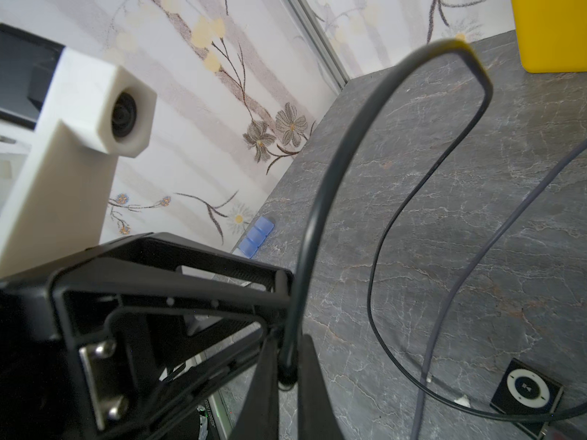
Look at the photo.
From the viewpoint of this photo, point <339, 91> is 74.0 centimetres away.
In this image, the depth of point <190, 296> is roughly 8.5 centimetres.
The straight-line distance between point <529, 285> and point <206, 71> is 63.7 centimetres.
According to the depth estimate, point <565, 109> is 28.1 centimetres from the camera.
